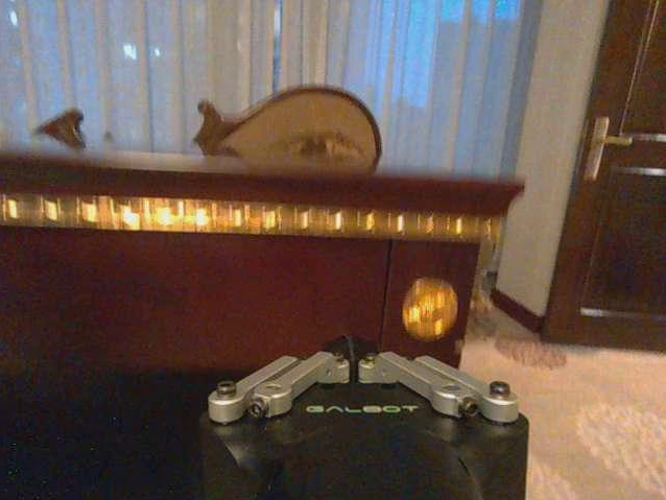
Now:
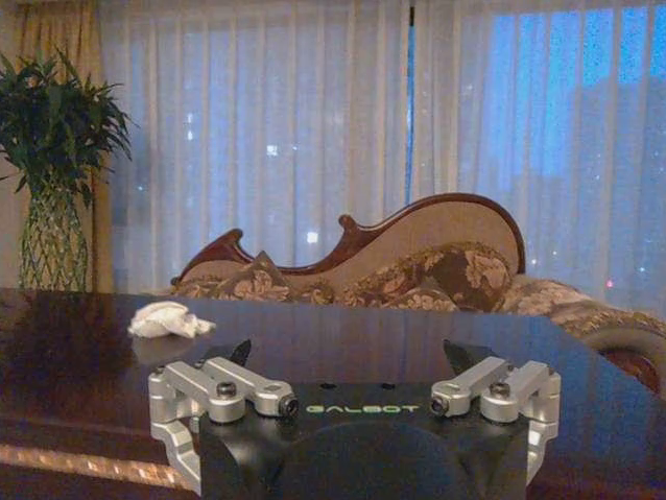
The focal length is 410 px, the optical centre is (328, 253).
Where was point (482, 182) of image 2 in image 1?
[348, 82]
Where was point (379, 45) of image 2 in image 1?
out of view
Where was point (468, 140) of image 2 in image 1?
[336, 38]
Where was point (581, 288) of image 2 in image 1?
hidden
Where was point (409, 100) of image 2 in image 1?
out of view
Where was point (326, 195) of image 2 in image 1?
[186, 87]
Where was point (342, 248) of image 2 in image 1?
[204, 137]
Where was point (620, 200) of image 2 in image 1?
[466, 112]
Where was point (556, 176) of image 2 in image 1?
[415, 84]
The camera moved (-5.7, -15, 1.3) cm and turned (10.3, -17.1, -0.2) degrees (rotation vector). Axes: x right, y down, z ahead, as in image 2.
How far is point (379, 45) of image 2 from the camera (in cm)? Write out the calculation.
Same point in image 1: out of view, so can't triangulate
Depth ≈ 249.8 cm
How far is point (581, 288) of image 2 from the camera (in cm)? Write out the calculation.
Same point in image 1: hidden, so can't triangulate
Depth ≈ 238.8 cm
